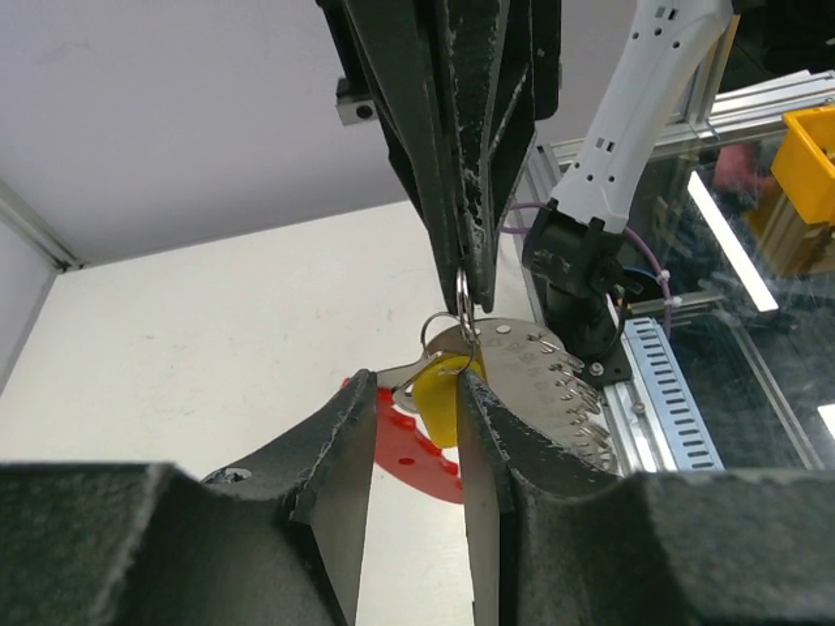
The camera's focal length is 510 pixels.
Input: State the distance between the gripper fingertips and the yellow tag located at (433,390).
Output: It measures 0.008 meters.
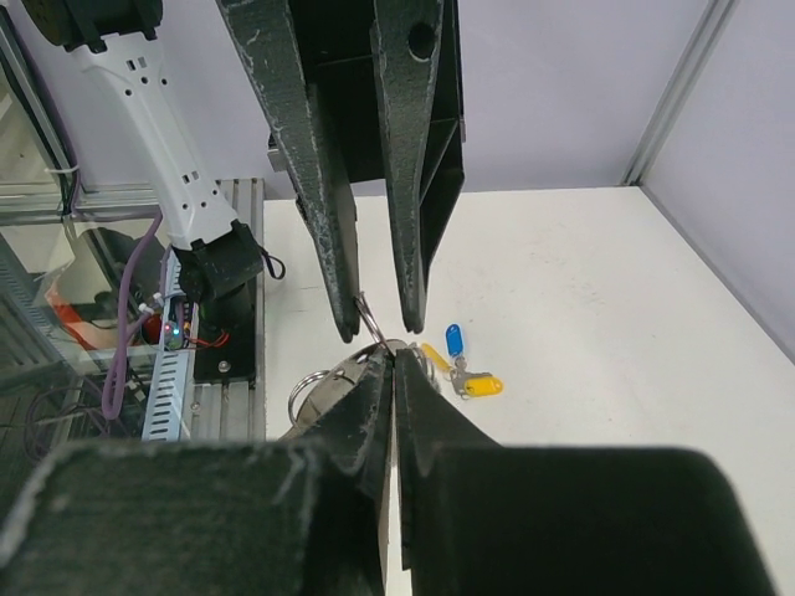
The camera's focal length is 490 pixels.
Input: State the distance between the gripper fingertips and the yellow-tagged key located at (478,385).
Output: It measures 0.448 meters.
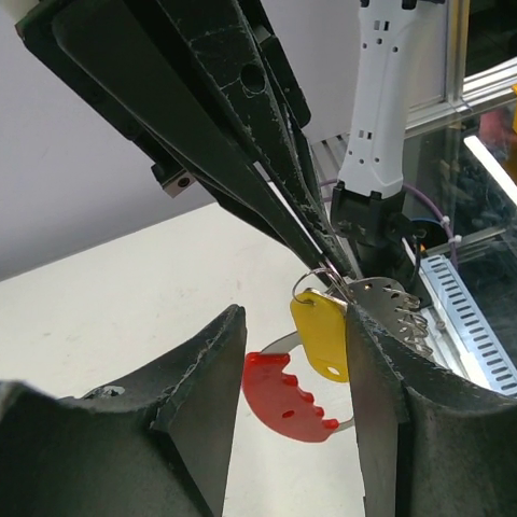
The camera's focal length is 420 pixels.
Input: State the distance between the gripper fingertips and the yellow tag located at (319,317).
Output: It measures 0.016 meters.
